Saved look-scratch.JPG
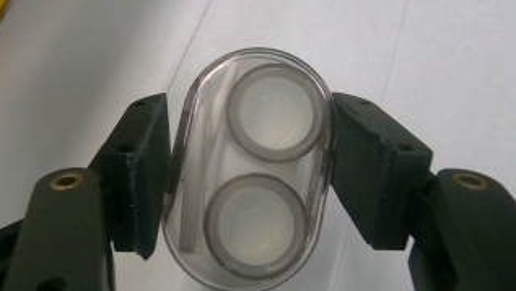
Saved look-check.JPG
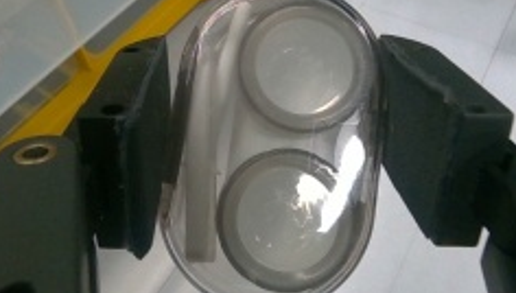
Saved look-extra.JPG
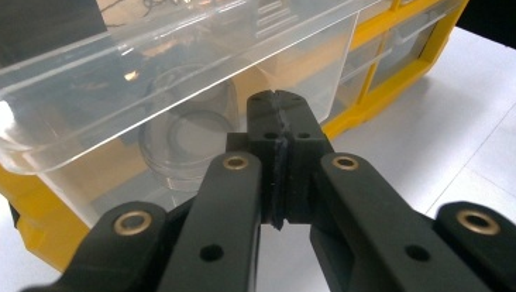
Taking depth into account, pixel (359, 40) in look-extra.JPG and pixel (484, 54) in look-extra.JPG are three hundred seven millimetres apart.
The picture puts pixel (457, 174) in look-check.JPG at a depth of eighty-five millimetres.
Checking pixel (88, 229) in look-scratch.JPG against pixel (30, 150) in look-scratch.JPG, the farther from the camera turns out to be pixel (30, 150) in look-scratch.JPG.
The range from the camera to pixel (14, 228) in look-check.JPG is sixty-one millimetres.
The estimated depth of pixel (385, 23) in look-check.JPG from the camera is three hundred twenty-three millimetres.
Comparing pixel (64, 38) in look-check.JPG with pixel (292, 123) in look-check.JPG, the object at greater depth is pixel (64, 38) in look-check.JPG.
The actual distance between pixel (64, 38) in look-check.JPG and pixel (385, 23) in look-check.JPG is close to two hundred thirty-one millimetres.
